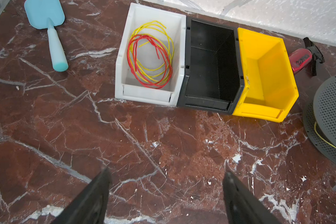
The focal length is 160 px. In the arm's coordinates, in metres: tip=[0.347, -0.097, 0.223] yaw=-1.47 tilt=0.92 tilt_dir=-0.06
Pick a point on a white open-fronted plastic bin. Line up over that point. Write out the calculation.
White open-fronted plastic bin: at (147, 94)
Spot straight below the gripper: (139, 174)
Gap right in the picture ≈ 0.004 m
Gap up in the picture ≈ 0.130 m
Picture right, in the arm's axes = (cos(yaw), sin(yaw)) = (cos(-1.47), sin(-1.47)) = (0.101, -0.995)
Picture up, in the arm's axes = (-sin(yaw), cos(yaw)) = (0.995, 0.101)
Move = gap right × picture right + gap up × picture up = 0.004 × (0.101, -0.995) + 0.130 × (0.995, 0.101) = (0.130, 0.009) m
Target = tip + move = (0.347, -0.097) + (0.130, 0.009) = (0.477, -0.088) m
Distance to move = √(0.130² + 0.009²) = 0.130 m
Lined up to begin with (within 0.02 m)? 0.130 ≥ 0.02, so no
